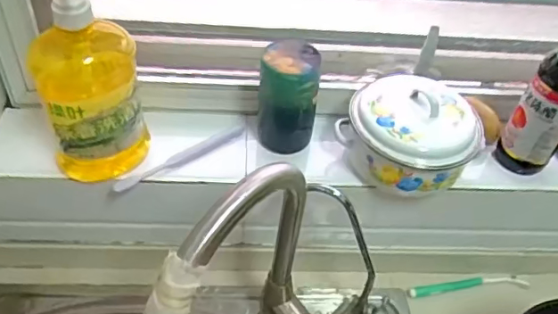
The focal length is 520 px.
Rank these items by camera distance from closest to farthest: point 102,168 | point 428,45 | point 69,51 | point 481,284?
1. point 69,51
2. point 102,168
3. point 428,45
4. point 481,284

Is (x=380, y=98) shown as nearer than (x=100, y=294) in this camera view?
Yes

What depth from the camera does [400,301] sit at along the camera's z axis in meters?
0.74

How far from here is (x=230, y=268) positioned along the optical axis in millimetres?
734

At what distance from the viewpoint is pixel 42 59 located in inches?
20.12

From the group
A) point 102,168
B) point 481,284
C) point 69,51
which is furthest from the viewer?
point 481,284

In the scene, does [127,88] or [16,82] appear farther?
[16,82]

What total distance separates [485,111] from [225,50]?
0.36 m

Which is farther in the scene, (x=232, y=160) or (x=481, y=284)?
(x=481, y=284)

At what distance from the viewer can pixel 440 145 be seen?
0.60 meters

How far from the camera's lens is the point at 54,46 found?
509mm

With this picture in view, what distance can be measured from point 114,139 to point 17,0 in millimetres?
199

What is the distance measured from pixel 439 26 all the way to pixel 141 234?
0.51 meters

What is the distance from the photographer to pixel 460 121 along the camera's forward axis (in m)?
0.62

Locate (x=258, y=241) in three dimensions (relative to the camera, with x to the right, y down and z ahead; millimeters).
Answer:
(-30, 120, 743)

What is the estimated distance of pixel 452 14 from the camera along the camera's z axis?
27.27 inches

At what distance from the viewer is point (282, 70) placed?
588 mm

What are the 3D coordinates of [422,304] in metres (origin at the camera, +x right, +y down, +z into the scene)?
(0.201, 0.207, 0.734)

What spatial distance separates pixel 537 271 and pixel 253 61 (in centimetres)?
53.5

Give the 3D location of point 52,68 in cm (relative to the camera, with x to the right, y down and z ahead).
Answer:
(-22.7, -8.9, 52.3)

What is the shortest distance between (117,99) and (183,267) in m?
0.26

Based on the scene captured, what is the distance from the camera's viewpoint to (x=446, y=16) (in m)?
0.70

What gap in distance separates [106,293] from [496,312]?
1.772ft
